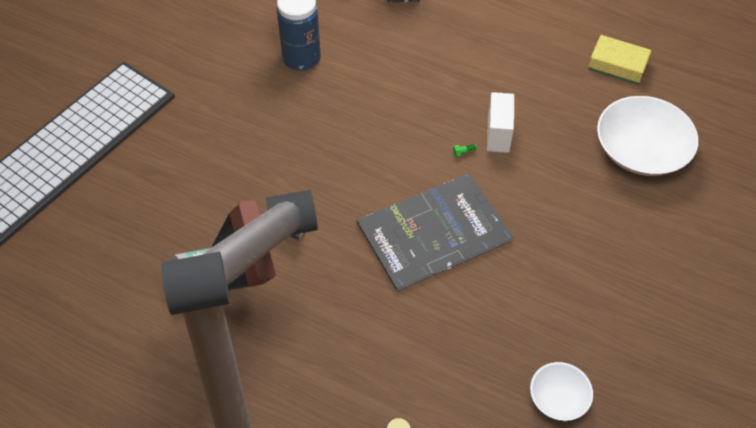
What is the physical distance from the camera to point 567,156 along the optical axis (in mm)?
1612

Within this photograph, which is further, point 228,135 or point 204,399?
point 228,135

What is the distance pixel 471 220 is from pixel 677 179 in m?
0.37

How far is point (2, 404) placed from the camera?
4.443 ft

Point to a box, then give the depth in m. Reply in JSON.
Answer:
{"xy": [500, 122], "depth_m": 1.570}

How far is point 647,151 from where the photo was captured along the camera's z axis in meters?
1.61

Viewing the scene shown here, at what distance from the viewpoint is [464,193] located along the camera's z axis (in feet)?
5.10

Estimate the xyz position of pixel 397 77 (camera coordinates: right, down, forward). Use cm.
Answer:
(3.5, -25.2, 171.4)

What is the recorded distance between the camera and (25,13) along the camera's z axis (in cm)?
180.4

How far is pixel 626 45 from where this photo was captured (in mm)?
1712

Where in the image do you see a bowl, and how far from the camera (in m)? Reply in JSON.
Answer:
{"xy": [647, 135], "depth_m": 1.633}

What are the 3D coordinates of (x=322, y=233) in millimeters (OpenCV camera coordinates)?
(-91, 31, 1522)

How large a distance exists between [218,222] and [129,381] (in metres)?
0.30

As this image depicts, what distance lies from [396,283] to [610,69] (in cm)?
59.7

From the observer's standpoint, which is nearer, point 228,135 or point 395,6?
point 228,135

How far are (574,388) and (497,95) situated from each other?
20.65 inches

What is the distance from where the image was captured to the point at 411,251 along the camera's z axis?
58.67 inches

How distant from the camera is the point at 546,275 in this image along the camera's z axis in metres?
1.48

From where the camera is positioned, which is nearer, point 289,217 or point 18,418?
point 289,217
